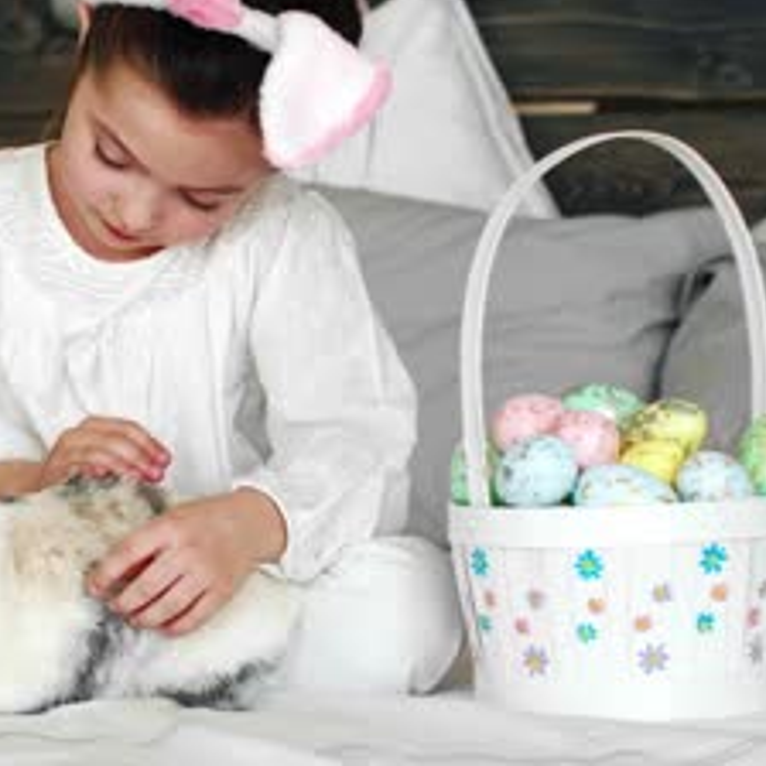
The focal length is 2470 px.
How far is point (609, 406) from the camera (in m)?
1.571
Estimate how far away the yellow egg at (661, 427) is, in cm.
151.8
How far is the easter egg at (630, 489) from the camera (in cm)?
144.5
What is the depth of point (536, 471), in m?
1.462
